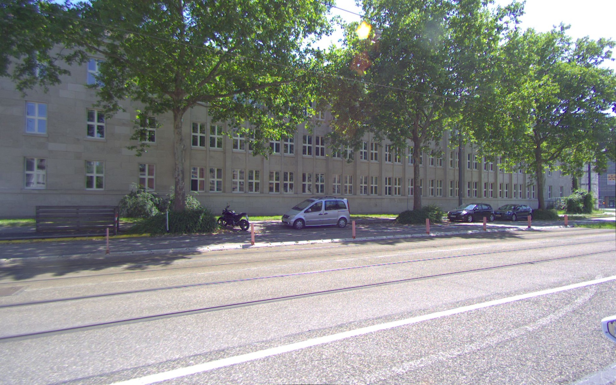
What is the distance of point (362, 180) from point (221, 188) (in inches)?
677

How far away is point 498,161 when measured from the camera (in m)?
38.3

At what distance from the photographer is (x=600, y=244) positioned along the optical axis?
10514 mm

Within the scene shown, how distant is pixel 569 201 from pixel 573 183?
605 cm

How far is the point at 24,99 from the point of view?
20.6 meters

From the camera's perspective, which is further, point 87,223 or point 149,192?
point 149,192

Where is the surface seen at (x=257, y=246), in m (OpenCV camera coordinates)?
(-1.54, 1.45, 9.23)

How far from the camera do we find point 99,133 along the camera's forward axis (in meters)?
22.4

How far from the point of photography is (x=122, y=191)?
75.1ft

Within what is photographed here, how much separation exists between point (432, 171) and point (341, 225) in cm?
2325

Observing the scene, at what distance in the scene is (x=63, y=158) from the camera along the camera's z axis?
840 inches

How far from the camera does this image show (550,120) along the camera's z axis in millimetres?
27332

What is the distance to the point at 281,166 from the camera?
28.9 meters

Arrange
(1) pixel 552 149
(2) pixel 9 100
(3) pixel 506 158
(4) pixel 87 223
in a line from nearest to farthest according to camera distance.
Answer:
1. (4) pixel 87 223
2. (2) pixel 9 100
3. (1) pixel 552 149
4. (3) pixel 506 158

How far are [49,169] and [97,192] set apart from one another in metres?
3.08

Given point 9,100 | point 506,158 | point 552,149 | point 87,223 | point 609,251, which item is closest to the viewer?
point 609,251

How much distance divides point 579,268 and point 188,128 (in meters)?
25.0

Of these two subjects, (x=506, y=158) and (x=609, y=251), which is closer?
(x=609, y=251)

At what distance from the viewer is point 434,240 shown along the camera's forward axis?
11.0m

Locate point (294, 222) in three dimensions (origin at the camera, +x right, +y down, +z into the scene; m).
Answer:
(-0.92, 1.50, 17.86)

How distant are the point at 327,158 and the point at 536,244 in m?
21.9

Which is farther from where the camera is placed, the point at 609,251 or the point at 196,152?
the point at 196,152

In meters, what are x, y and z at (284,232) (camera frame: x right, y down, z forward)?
(-1.10, 1.58, 13.66)
